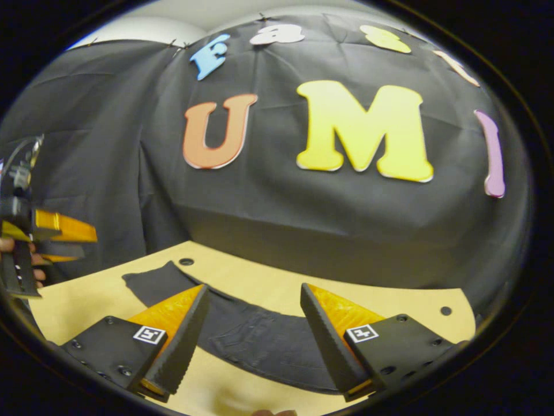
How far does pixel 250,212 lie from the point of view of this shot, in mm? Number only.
535

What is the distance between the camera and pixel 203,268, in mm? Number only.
538

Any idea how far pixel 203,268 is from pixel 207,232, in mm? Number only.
163

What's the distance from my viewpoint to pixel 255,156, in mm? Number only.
504

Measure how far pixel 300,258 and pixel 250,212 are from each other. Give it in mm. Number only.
214

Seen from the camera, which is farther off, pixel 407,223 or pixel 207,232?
pixel 207,232

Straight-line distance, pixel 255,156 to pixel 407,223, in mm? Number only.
461

